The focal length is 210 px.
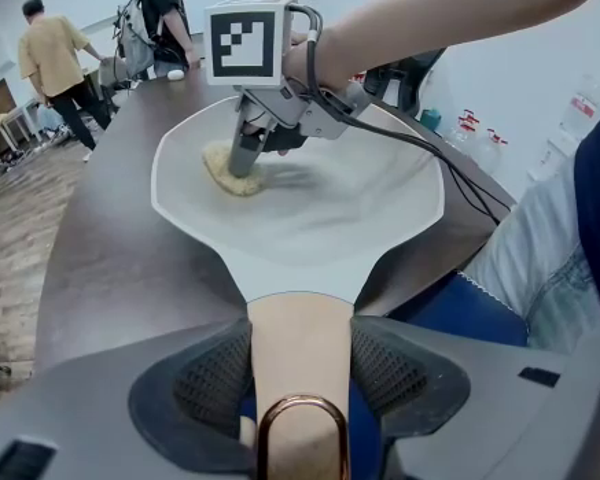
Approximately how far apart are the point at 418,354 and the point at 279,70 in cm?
18.8

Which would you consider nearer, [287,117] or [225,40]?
[225,40]

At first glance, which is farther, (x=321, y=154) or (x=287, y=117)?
(x=321, y=154)

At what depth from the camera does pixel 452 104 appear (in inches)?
72.64

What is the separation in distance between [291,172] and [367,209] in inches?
4.91

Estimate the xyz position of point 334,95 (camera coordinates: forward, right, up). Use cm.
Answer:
(17.4, 3.4, 14.2)

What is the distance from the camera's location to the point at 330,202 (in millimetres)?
275

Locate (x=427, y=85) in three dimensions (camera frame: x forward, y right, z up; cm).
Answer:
(201.1, 167.0, 196.2)

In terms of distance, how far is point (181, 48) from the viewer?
0.718 meters

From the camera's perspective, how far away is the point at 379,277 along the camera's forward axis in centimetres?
23.5

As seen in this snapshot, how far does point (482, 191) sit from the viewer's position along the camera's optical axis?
0.341 metres

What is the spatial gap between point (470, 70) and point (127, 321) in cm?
311.2

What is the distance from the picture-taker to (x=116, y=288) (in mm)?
198

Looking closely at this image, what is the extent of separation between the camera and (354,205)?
0.276 m

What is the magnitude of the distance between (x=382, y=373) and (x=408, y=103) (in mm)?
1600

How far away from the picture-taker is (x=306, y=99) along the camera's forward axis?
0.160m

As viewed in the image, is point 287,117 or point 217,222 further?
point 217,222

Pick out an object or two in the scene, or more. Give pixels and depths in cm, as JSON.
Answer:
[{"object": "table", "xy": [118, 273], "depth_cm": 20.9}, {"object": "pan", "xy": [310, 217], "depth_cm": 25.7}]
